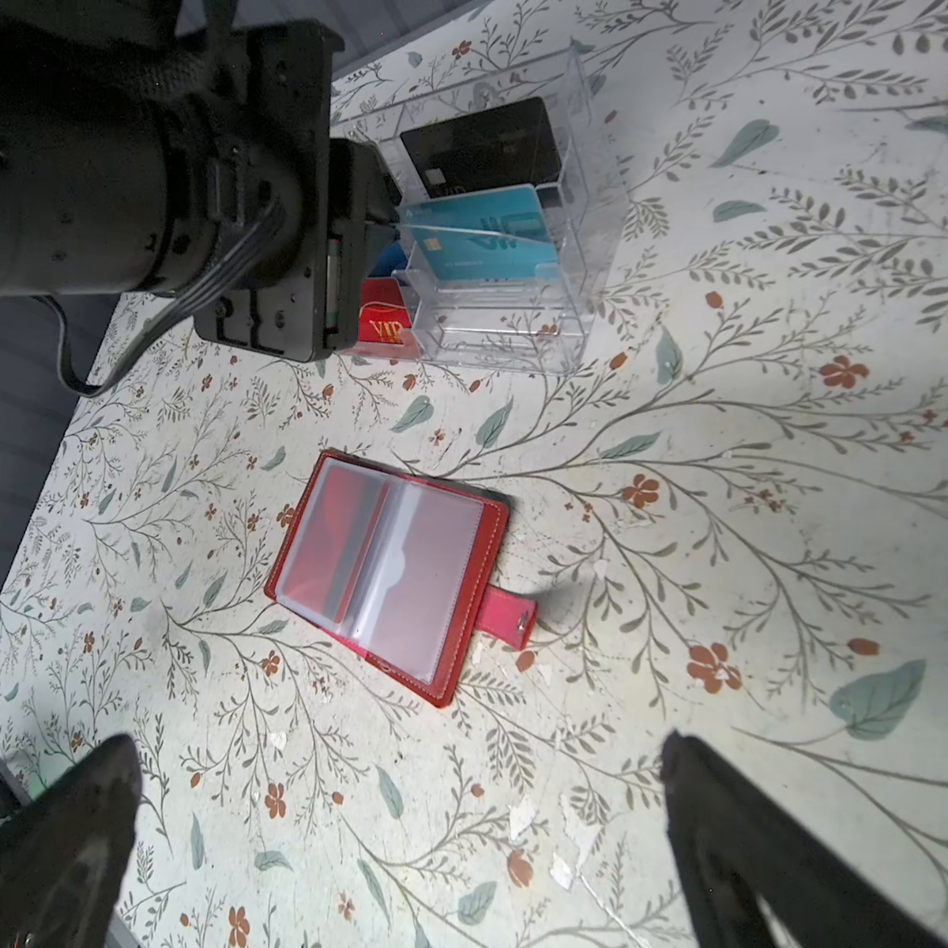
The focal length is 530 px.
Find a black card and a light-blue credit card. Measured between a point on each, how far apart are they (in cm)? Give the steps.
Black card: pixel (487, 149), depth ≈ 26.8 cm
Light-blue credit card: pixel (482, 235), depth ≈ 28.7 cm
Difference across the image ≈ 3.3 cm
Depth difference = 28.7 − 26.8 = 1.9 cm
Distance = √(difference across the image² + depth difference²) = √(3.3² + 1.9²) = 3.8 cm
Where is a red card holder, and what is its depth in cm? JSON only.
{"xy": [393, 541], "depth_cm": 31.8}
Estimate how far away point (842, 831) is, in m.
0.179
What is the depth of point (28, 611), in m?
0.584
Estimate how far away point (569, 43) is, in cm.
37.7
